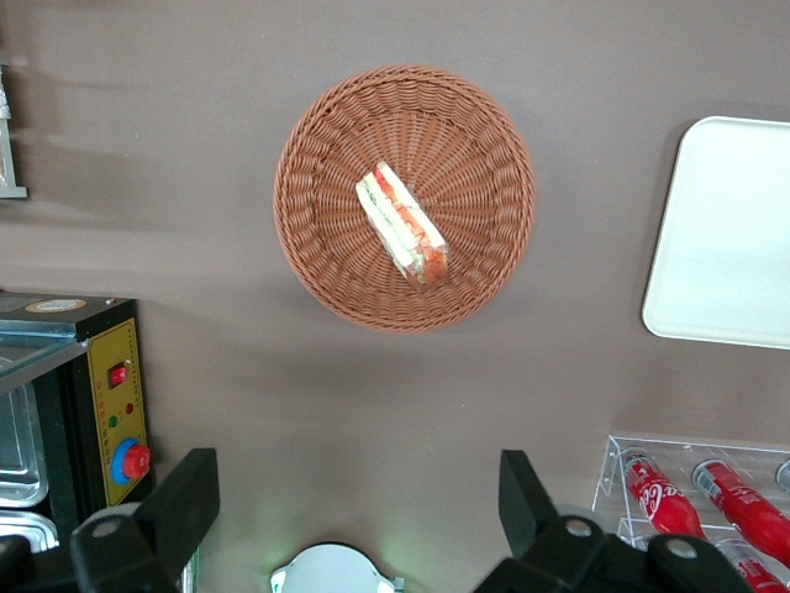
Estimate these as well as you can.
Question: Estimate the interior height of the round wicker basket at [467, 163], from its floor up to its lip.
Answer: 5 centimetres

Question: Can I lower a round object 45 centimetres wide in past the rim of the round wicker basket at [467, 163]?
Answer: no

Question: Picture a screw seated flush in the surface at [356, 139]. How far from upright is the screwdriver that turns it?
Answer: 4 degrees

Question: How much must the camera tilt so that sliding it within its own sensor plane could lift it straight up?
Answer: 76 degrees

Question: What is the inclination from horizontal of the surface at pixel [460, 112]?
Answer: 59 degrees

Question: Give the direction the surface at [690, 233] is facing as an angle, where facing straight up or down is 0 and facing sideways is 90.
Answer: 0 degrees

